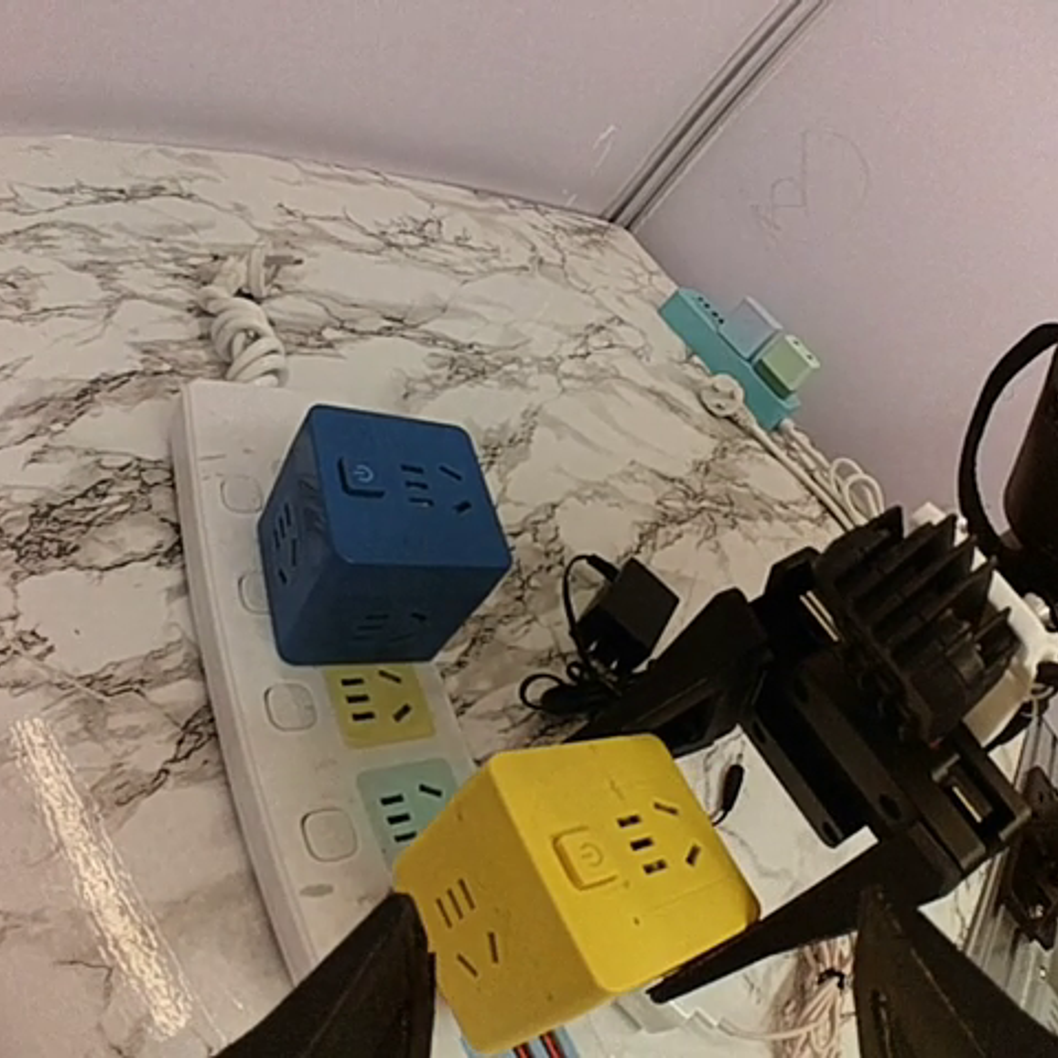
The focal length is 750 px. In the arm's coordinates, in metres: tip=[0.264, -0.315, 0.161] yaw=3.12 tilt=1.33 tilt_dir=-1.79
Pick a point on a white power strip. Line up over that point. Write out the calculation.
White power strip: at (344, 759)
Spot straight below the gripper: (329, 1032)
Error right in the image ≈ -0.020 m (measured parallel to the ground, though from here the point appears right of the landing spot)
Error up in the image ≈ 0.080 m
Image right, in the arm's axes = (cos(yaw), sin(yaw)) = (cos(3.12), sin(3.12)) = (-1.000, 0.022)
Image up, in the arm's axes = (-sin(yaw), cos(yaw)) = (-0.022, -1.000)
Move = error right × image right + error up × image up = -0.020 × (-1.000, 0.022) + 0.080 × (-0.022, -1.000) = (0.018, -0.080) m
Target = tip + move = (0.264, -0.315) + (0.018, -0.080) = (0.282, -0.395) m
Length of the move = √(0.018² + (-0.080)²) = 0.082 m
Lined up before the move (within 0.02 m)? 0.082 ≥ 0.02, so no
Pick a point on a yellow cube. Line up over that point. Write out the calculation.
Yellow cube: at (574, 871)
Spot straight below the gripper: (329, 1032)
Error right in the image ≈ 0.016 m
Error up in the image ≈ 0.028 m
Image right, in the arm's axes = (cos(yaw), sin(yaw)) = (cos(3.12), sin(3.12)) = (-1.000, 0.022)
Image up, in the arm's axes = (-sin(yaw), cos(yaw)) = (-0.022, -1.000)
Move = error right × image right + error up × image up = 0.016 × (-1.000, 0.022) + 0.028 × (-0.022, -1.000) = (-0.017, -0.028) m
Target = tip + move = (0.264, -0.315) + (-0.017, -0.028) = (0.247, -0.343) m
Length of the move = √((-0.017)² + (-0.028)²) = 0.033 m
Lined up before the move (within 0.02 m)? 0.033 ≥ 0.02, so no
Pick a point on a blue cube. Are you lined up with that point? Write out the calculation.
Blue cube: at (384, 545)
Spot straight below the gripper: (329, 1032)
Error right in the image ≈ -0.037 m (measured parallel to the ground, though from here the point appears right of the landing spot)
Error up in the image ≈ 0.113 m
Image right, in the arm's axes = (cos(yaw), sin(yaw)) = (cos(3.12), sin(3.12)) = (-1.000, 0.022)
Image up, in the arm's axes = (-sin(yaw), cos(yaw)) = (-0.022, -1.000)
Move = error right × image right + error up × image up = -0.037 × (-1.000, 0.022) + 0.113 × (-0.022, -1.000) = (0.035, -0.114) m
Target = tip + move = (0.264, -0.315) + (0.035, -0.114) = (0.299, -0.429) m
Length of the move = √(0.035² + (-0.114)²) = 0.119 m
Lined up (within 0.02 m)? 0.119 ≥ 0.02, so no
